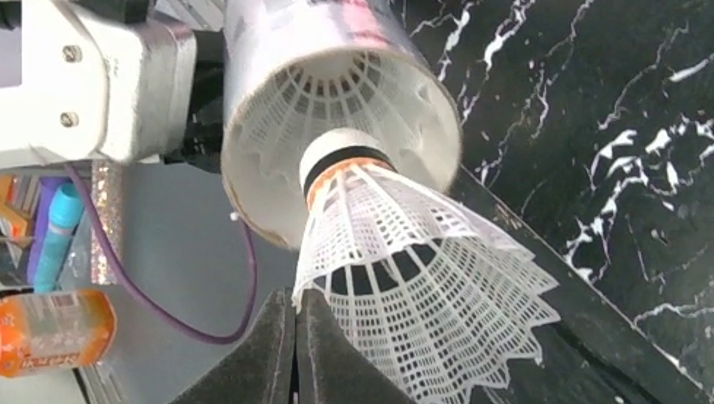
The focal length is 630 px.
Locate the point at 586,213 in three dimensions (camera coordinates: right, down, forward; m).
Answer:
(0.136, 0.007, 0.390)

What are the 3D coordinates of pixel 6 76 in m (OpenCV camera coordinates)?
(-0.398, -0.143, 0.687)

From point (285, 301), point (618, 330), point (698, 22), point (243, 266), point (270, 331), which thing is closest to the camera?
point (270, 331)

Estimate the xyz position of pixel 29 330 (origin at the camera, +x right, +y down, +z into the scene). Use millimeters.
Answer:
(-389, 153, 715)

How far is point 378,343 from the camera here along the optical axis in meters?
0.16

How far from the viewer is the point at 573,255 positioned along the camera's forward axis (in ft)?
1.29

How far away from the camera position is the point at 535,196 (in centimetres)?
41.2

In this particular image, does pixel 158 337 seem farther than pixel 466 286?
Yes

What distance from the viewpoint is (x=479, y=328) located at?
16.7cm

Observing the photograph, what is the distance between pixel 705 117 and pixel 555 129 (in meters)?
0.08

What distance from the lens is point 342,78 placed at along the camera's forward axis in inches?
7.31

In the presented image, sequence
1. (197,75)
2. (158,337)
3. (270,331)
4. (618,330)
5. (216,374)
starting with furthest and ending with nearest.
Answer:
1. (158,337)
2. (618,330)
3. (197,75)
4. (270,331)
5. (216,374)

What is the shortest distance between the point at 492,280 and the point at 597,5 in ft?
0.91

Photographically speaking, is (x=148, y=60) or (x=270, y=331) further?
(x=148, y=60)

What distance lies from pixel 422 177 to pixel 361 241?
0.05m

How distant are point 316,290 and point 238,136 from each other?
49mm

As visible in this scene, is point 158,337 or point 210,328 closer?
point 210,328

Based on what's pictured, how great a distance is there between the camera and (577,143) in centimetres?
39.4

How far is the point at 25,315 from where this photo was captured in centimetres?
71.9

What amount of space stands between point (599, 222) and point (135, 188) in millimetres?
574

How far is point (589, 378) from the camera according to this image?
1.283ft

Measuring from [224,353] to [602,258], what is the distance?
1.320ft

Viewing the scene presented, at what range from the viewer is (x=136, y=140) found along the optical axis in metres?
0.18
